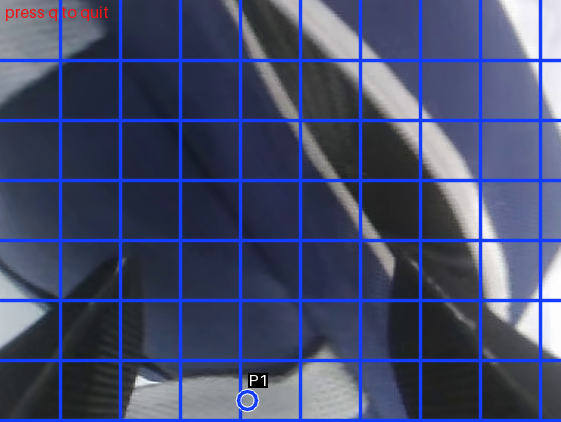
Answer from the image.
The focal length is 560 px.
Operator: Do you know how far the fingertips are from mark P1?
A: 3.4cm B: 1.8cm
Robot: A: 3.4cm
